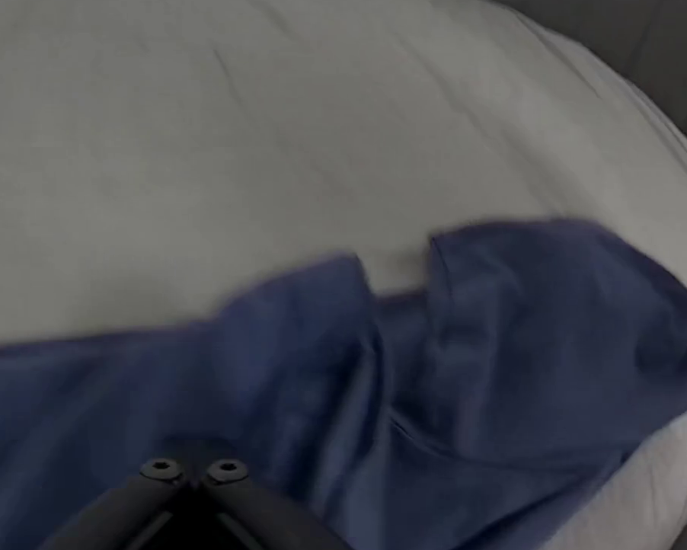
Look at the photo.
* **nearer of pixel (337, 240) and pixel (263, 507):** pixel (263, 507)
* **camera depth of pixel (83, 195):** 195 mm
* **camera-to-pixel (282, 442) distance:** 147 mm
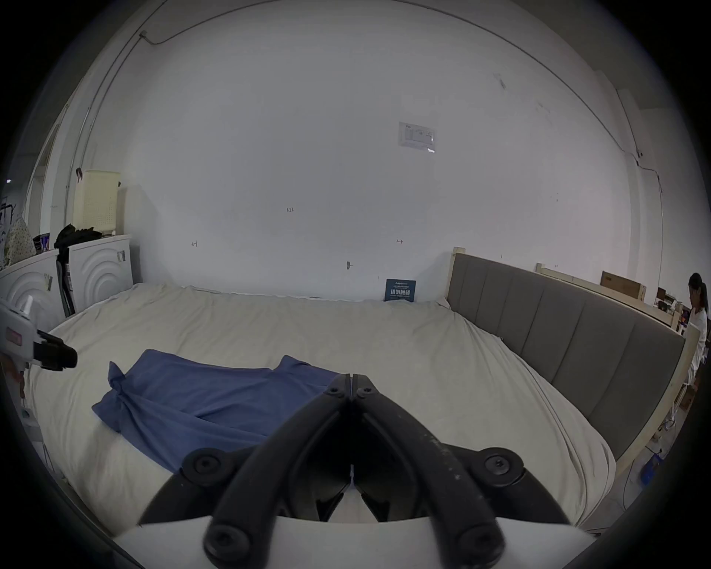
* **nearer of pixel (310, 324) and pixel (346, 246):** pixel (310, 324)
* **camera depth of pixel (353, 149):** 1002 mm
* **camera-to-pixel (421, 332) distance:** 761 mm
